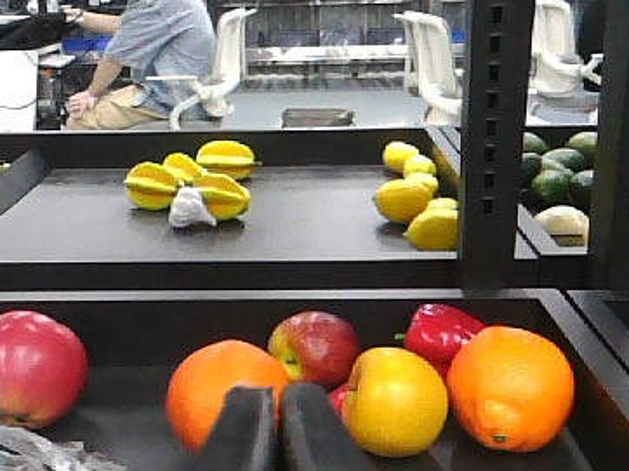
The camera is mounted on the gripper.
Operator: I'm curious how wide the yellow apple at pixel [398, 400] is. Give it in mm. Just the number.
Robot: 78
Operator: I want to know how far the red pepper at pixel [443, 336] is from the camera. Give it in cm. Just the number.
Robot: 74.4
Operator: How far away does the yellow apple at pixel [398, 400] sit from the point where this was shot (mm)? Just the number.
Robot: 635
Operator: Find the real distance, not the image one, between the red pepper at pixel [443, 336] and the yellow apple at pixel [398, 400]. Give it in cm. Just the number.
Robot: 12.6
